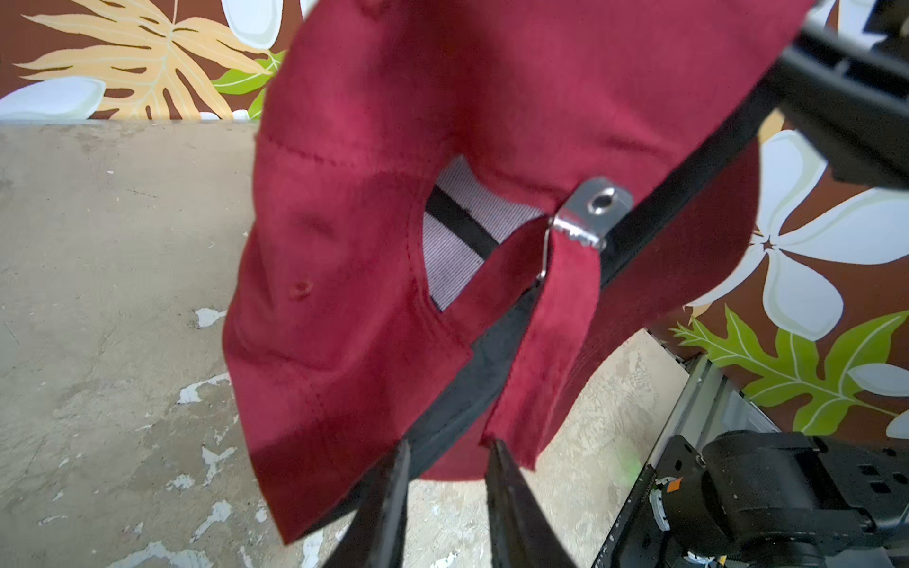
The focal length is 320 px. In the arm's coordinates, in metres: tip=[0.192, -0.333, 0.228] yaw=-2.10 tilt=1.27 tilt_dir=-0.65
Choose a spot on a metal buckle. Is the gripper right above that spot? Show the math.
Metal buckle: pixel (598, 204)
Going straight down, the gripper lands at: (351, 554)
Offset right in the image ~ 0.022 m
Offset up in the image ~ 0.046 m
Image right, in the arm's axes = (cos(yaw), sin(yaw)) = (cos(-2.10), sin(-2.10)) = (-0.505, -0.863)
Image up, in the arm's axes = (-sin(yaw), cos(yaw)) = (0.863, -0.505)
Move = offset right * image right + offset up * image up = 0.022 * (-0.505, -0.863) + 0.046 * (0.863, -0.505) = (0.029, -0.042) m
Target = tip + move = (0.192, -0.333) + (0.029, -0.042) = (0.221, -0.375) m
Length of the move = sqrt(0.029**2 + (-0.042)**2) = 0.051 m
Lined up (within 0.02 m)? 0.051 >= 0.02, so no
